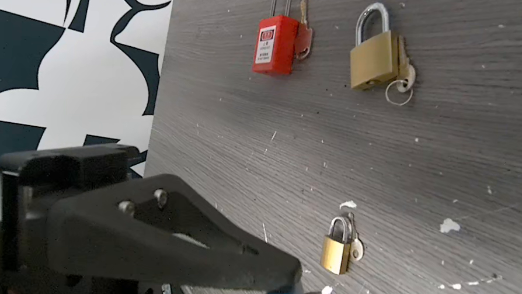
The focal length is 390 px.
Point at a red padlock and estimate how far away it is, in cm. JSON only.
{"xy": [278, 29], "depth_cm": 34.0}
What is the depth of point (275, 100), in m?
0.368
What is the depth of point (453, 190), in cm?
20.8
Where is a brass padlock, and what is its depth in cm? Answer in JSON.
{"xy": [376, 51], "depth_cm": 25.4}
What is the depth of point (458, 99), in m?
0.212
